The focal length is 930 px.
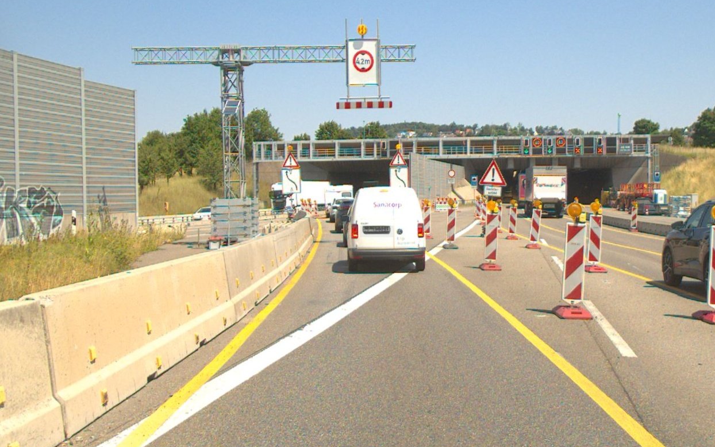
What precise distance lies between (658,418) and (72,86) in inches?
1183

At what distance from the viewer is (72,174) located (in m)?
33.3

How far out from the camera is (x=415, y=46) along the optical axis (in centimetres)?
3343

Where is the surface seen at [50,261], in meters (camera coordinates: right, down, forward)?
(-6.40, 0.76, 19.92)

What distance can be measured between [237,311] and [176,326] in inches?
114

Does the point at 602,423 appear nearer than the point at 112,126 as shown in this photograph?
Yes

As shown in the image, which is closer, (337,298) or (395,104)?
(337,298)

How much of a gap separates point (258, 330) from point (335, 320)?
125cm

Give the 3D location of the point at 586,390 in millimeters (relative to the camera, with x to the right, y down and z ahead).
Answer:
(1894, 1318, 7596)

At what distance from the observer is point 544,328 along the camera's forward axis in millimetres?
11252

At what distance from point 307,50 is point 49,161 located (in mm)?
9537

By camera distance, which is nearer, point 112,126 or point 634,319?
point 634,319

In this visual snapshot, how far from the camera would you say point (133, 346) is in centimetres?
785

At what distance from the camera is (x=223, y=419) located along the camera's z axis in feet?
22.0

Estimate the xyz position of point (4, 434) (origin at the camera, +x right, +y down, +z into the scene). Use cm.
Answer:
(-194, 111, 529)

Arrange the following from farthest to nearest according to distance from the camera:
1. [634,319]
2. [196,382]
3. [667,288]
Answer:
1. [667,288]
2. [634,319]
3. [196,382]

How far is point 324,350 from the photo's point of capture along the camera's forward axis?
32.2 feet

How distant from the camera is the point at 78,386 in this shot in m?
6.44

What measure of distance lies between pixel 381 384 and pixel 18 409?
319 cm

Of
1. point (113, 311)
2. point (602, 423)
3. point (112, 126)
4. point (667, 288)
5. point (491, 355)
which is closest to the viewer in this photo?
point (602, 423)

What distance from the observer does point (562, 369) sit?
8.68 metres

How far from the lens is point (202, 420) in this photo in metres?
6.77

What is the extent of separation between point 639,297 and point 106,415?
35.2ft
